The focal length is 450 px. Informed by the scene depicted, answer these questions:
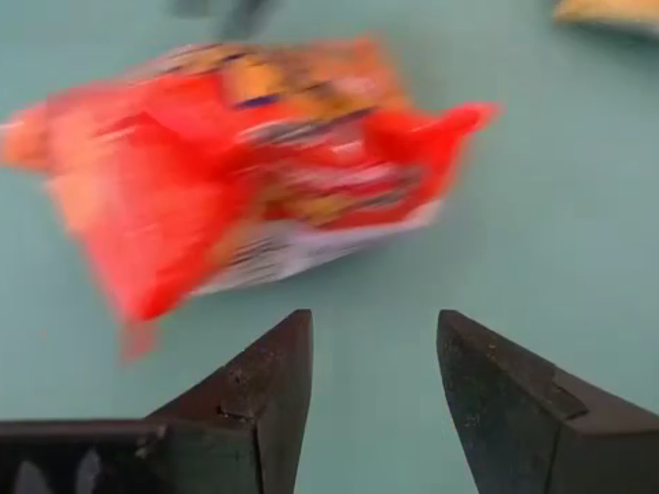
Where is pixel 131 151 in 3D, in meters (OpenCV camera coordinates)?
(-0.050, -0.024, 0.114)

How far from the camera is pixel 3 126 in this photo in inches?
6.86

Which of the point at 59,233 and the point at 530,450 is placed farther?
the point at 59,233

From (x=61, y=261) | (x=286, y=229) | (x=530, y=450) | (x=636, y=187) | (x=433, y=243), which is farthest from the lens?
(x=636, y=187)

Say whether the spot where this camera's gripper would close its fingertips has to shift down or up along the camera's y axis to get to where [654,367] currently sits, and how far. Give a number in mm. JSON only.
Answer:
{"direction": "down", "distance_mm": 34}

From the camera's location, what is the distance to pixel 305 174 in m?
0.119

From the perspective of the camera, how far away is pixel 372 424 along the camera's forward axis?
0.165 metres

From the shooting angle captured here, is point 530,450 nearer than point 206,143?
Yes

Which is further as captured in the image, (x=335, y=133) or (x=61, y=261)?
(x=61, y=261)

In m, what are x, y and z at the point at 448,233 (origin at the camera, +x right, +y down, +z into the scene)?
(0.053, -0.006, 0.197)

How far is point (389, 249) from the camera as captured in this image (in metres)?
0.189

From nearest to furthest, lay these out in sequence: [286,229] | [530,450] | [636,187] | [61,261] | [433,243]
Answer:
1. [530,450]
2. [286,229]
3. [61,261]
4. [433,243]
5. [636,187]

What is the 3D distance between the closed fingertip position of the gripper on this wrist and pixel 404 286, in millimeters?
79

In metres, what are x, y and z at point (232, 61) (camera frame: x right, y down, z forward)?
(-0.027, -0.053, 0.126)

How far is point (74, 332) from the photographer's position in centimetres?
15.6

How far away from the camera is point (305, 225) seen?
132 millimetres

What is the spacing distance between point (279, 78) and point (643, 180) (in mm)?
208

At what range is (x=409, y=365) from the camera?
0.175 metres

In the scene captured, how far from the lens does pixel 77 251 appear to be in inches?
6.50

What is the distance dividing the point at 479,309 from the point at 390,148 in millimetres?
93

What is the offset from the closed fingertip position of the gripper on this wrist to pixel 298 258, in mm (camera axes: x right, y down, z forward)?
(-22, -16, 35)

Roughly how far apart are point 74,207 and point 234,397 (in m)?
0.082

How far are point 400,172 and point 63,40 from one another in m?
0.161

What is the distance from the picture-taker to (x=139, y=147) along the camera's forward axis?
0.371ft

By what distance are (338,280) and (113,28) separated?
15.0 cm

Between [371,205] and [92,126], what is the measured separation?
0.265ft

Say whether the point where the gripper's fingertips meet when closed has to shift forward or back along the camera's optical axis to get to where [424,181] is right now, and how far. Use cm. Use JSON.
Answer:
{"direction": "forward", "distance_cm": 3.3}
